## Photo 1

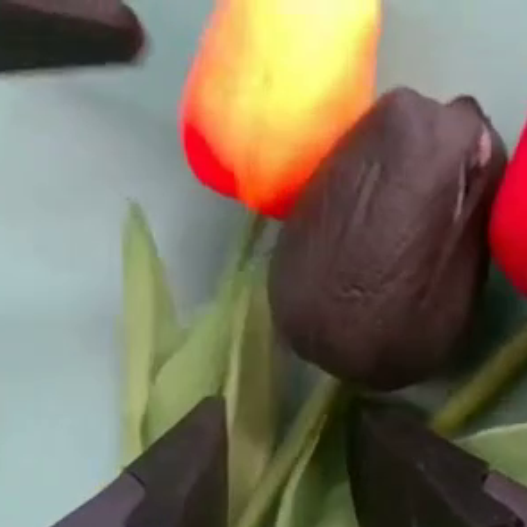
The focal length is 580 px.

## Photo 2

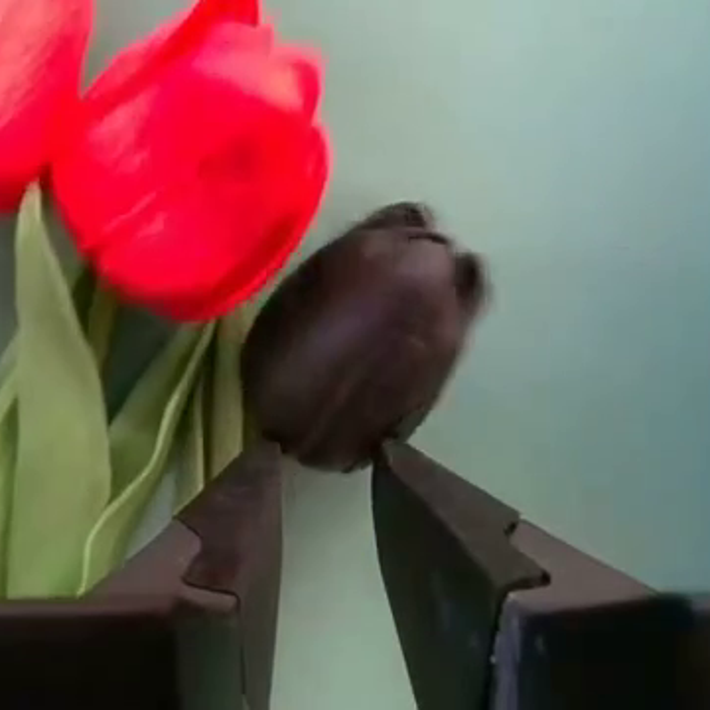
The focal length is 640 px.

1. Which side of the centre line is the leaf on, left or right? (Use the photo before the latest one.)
left
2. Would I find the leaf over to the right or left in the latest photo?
left
